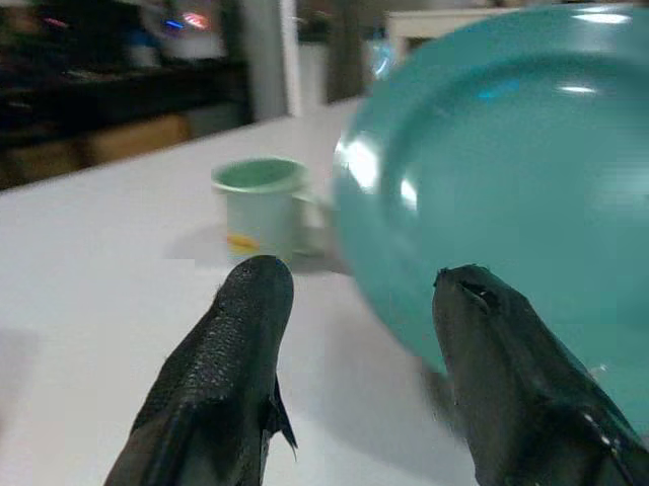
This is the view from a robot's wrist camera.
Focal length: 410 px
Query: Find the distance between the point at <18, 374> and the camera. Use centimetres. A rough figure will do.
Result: 29 centimetres.
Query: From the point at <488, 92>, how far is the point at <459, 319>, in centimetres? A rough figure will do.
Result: 18 centimetres.
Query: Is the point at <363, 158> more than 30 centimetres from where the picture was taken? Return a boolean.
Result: False
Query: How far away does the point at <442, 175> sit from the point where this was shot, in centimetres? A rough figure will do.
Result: 22 centimetres.
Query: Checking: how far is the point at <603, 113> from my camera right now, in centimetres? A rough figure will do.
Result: 21 centimetres.
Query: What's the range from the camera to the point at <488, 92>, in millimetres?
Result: 220 millimetres.
